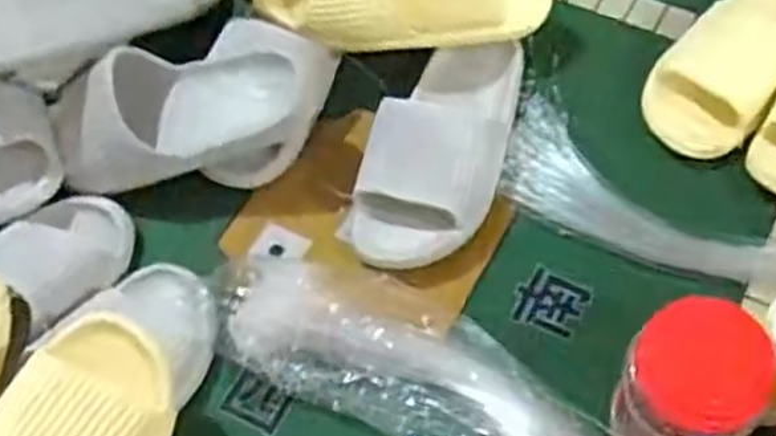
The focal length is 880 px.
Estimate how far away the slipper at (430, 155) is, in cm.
77.5
